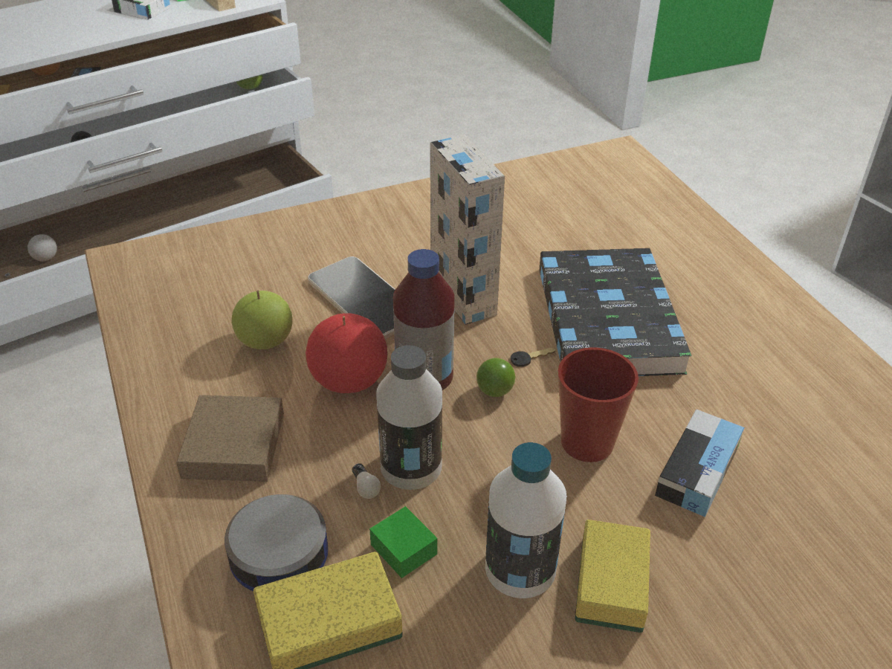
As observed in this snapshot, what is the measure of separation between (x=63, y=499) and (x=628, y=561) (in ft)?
4.00

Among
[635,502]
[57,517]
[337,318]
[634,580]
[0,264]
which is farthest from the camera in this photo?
[0,264]

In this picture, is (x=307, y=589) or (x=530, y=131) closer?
(x=307, y=589)

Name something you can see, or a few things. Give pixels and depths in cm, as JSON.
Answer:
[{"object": "box", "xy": [231, 438], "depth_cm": 88.5}]

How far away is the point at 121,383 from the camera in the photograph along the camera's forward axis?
3.200 feet

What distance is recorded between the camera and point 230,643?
0.75 m

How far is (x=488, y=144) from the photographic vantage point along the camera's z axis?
2.62m

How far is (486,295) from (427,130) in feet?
5.70

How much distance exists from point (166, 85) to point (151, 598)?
0.99 metres

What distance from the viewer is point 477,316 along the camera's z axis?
3.443 ft

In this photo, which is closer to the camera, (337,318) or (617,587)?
(617,587)

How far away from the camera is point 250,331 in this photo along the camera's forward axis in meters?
0.98

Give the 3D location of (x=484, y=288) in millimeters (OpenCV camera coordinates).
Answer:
(42, -51, 1027)

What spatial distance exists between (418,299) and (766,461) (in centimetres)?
36.8

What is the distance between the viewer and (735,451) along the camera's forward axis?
89.8cm

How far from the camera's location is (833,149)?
2.62m

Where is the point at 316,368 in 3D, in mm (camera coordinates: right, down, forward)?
(-128, 33, 928)

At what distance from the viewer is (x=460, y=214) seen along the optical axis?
3.187 feet
